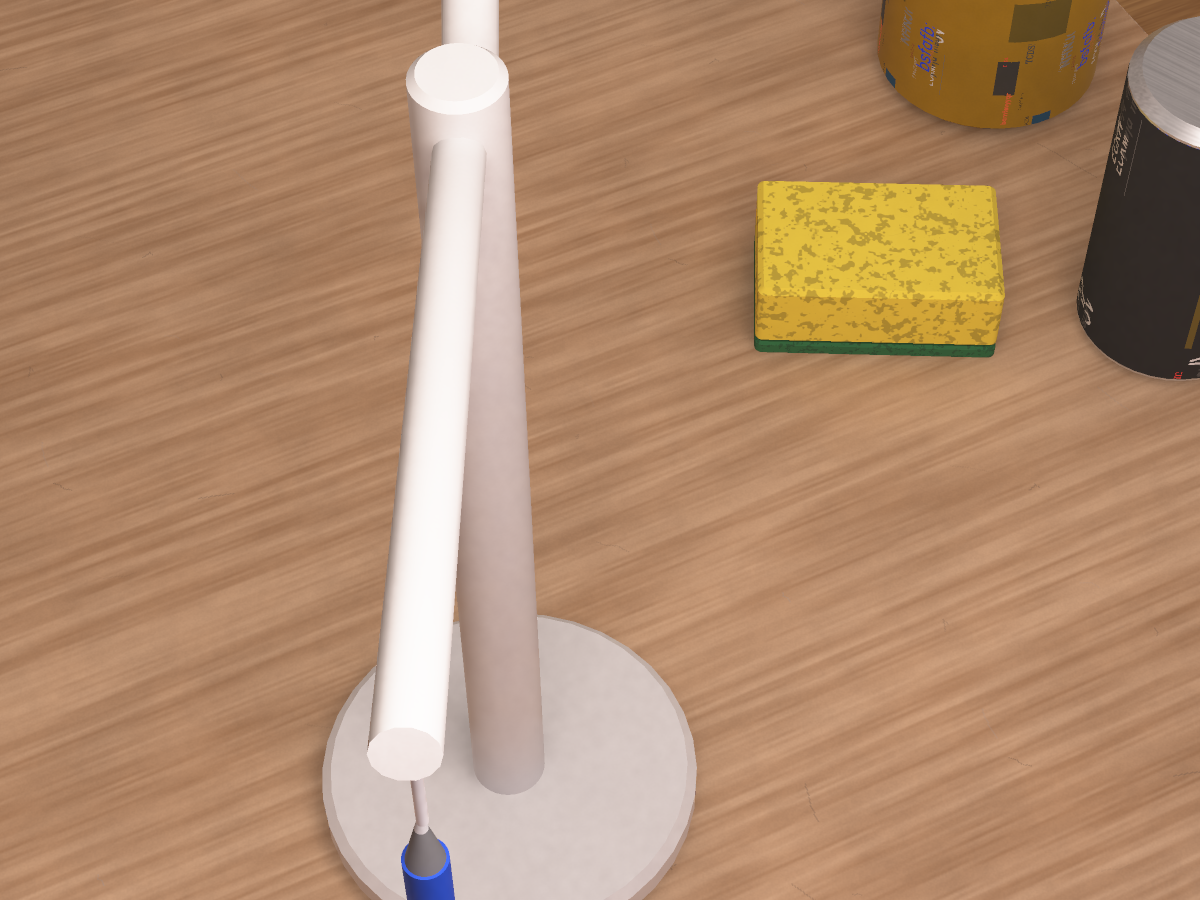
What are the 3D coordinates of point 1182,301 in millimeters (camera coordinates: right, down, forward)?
(201, -51, 817)

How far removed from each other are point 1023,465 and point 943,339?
0.056 metres

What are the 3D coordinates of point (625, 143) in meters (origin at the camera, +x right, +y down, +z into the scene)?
(0.010, -0.121, 0.932)

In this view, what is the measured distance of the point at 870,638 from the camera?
787 millimetres

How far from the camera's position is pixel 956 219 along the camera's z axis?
85.9 centimetres

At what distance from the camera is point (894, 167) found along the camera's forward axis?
0.923 meters

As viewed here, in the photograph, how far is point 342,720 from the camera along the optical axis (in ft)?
2.471

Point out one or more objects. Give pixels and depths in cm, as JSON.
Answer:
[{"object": "sponge", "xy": [877, 269], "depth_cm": 84.4}]

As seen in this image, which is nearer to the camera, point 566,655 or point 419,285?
point 419,285

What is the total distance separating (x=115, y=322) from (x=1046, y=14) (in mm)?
365

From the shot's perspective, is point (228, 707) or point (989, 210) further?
point (989, 210)

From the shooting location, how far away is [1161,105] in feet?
2.521

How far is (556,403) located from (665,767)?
0.164 m

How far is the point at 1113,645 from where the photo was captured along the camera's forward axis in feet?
2.575

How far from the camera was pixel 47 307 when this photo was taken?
34.70 inches

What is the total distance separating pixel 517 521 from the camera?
0.628 m

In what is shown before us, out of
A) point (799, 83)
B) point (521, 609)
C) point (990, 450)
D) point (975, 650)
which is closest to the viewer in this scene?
point (521, 609)

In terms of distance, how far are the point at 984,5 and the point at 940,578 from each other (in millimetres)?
225
